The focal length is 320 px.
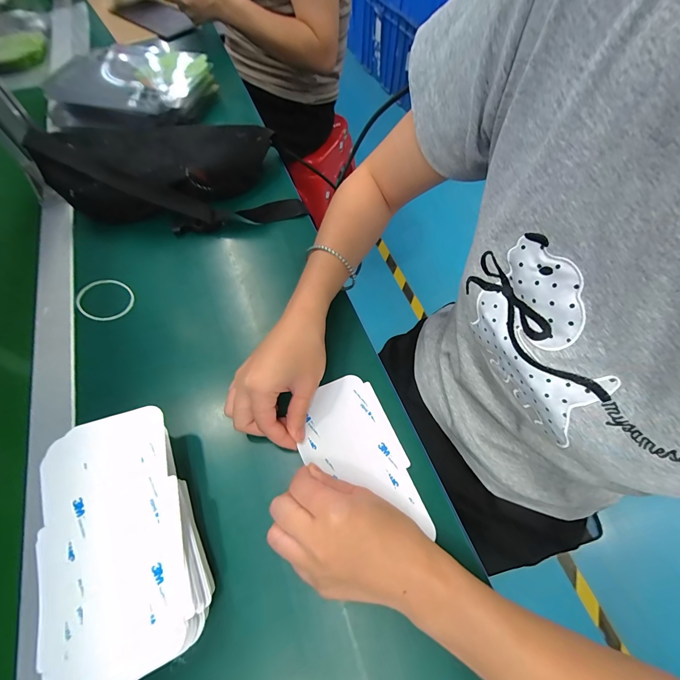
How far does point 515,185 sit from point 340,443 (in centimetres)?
24.7

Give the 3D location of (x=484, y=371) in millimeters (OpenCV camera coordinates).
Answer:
(153, 33, 339)

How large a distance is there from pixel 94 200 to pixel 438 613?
53.6 cm

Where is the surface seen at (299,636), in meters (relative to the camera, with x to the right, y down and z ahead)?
(-0.030, 0.220, 0.237)

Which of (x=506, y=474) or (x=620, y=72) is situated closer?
(x=620, y=72)

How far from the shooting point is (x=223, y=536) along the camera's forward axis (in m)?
0.264

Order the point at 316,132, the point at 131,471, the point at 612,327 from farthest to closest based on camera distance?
the point at 316,132, the point at 131,471, the point at 612,327

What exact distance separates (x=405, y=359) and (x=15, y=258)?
2.253ft

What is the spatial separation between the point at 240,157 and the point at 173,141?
0.278 ft

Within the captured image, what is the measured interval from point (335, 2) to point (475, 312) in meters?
0.780

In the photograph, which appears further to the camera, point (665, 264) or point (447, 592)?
point (447, 592)

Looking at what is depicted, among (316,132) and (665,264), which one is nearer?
(665,264)

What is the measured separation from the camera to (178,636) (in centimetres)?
19.8

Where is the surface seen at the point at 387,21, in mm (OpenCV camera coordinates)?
(235, -1566, 1571)

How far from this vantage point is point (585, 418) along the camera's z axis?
0.213 meters

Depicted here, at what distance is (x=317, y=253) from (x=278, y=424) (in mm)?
170

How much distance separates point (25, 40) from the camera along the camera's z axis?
0.567 metres

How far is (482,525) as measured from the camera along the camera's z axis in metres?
0.389

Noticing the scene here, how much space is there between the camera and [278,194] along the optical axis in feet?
1.555

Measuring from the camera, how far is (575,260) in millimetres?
195

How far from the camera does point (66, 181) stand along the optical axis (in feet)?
1.231

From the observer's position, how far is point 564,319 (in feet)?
0.680

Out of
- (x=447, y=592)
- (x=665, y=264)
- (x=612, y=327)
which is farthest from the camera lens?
(x=447, y=592)
